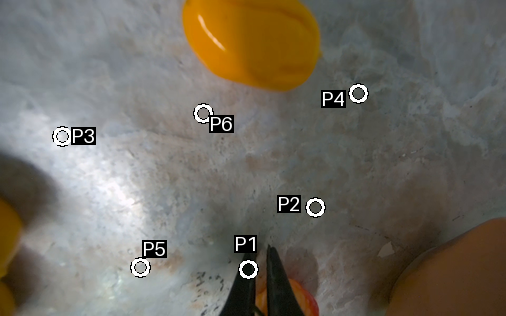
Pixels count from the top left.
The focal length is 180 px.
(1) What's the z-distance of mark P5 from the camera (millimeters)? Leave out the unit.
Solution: 77
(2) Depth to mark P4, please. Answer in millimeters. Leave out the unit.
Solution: 85
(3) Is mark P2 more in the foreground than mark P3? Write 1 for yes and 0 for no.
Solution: 0
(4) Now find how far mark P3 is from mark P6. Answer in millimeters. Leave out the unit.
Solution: 42
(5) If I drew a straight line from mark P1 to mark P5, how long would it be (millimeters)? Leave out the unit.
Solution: 47
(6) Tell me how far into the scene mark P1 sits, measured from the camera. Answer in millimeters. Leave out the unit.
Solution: 78
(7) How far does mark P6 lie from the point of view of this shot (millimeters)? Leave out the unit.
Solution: 66
